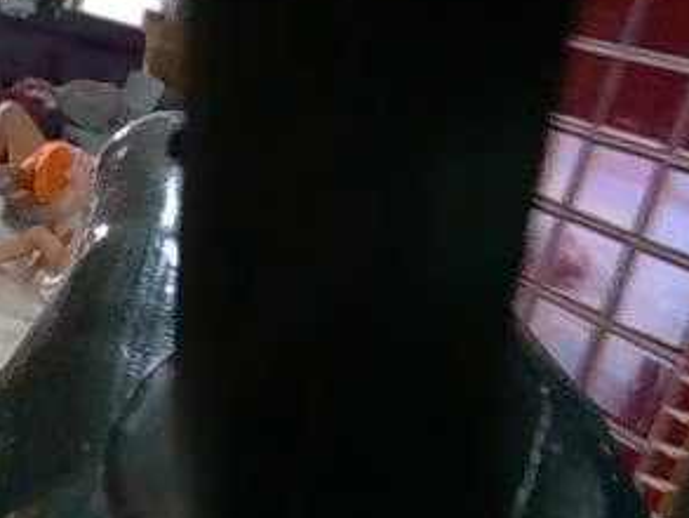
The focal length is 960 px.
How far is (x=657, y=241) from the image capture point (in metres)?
0.533

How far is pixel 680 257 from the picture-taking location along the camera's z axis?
20.65 inches

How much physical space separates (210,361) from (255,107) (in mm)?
16

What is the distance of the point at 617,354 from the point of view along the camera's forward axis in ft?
1.781

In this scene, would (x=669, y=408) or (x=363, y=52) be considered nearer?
(x=363, y=52)

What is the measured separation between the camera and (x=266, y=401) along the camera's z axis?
59 millimetres

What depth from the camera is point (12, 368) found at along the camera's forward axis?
7.7 cm

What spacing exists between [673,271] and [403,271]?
497mm

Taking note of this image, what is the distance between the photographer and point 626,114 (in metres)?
0.549

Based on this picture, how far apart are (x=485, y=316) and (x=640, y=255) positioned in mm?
501

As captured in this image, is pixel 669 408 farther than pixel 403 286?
Yes

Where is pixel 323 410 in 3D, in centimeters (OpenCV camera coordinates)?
(-0.1, 0.9, 5.9)

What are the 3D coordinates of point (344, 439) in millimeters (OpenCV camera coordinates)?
(0, 11, 60)

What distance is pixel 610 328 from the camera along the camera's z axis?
1.793 feet

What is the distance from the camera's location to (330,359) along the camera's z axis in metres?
0.058

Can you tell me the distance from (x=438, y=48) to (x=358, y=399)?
2.1 centimetres

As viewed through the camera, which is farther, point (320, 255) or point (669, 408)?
point (669, 408)

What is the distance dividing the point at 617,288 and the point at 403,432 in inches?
19.84

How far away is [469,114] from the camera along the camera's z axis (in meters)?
0.054

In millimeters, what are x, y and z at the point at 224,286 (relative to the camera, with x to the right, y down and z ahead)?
(-7, 2, 57)
